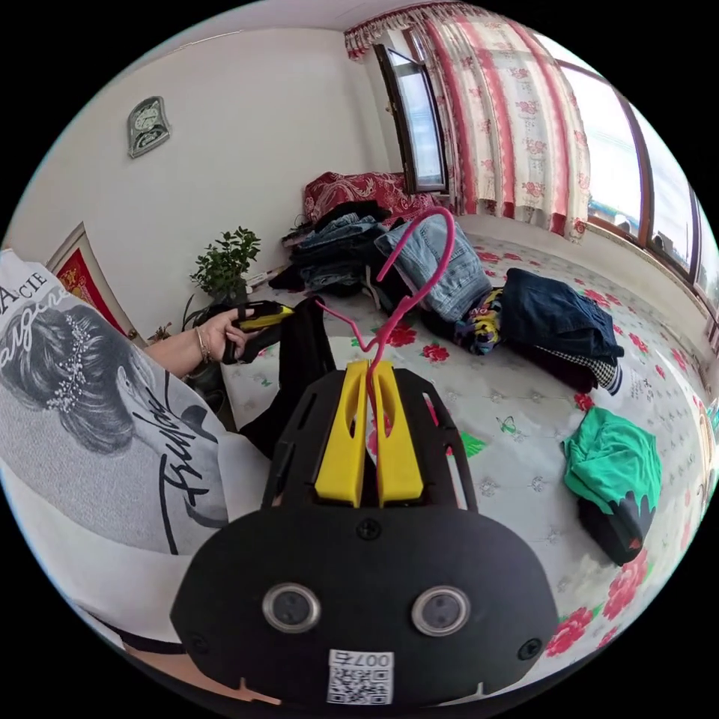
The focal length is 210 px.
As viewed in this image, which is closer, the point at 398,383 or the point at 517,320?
the point at 398,383

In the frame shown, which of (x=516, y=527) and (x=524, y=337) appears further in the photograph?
(x=524, y=337)

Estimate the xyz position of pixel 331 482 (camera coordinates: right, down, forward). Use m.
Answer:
(-0.008, 0.037, 0.061)

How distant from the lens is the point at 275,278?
4.251ft

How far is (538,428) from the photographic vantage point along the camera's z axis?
14.80 inches

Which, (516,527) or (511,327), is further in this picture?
(511,327)

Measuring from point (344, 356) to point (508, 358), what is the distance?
1.700 ft

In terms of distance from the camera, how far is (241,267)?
1005 millimetres

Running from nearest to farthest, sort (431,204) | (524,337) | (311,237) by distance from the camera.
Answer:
(524,337) < (311,237) < (431,204)

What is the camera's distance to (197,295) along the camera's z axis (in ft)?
3.94

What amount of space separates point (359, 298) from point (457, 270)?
49.3cm

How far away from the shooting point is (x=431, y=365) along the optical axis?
1.926 ft

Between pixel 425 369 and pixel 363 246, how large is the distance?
1.707 ft

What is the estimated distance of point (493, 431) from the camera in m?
0.40

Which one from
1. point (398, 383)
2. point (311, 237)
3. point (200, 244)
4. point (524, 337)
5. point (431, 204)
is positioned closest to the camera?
point (398, 383)

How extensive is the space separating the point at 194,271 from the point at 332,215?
109.7 cm

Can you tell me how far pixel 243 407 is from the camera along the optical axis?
1.949 ft

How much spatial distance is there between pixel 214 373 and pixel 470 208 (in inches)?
95.18

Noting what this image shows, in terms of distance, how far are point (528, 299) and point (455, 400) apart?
0.35 metres

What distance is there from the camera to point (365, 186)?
1178mm

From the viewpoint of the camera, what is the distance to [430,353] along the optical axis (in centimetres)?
62.3

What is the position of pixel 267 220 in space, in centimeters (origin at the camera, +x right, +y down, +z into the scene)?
(-69.0, -111.0, 129.4)

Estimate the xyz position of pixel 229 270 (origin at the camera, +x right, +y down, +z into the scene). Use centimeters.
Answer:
(-68.6, -51.2, 94.1)
